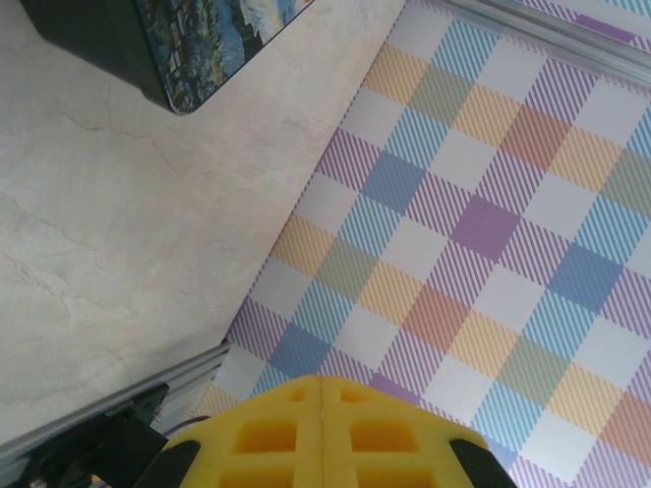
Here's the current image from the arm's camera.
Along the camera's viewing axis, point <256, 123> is 15.7 inches out.
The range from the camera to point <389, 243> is 27.8 inches.
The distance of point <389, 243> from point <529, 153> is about 11.1 inches.
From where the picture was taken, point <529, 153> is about 26.6 inches away.
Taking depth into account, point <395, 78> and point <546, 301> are 18.4 inches apart.
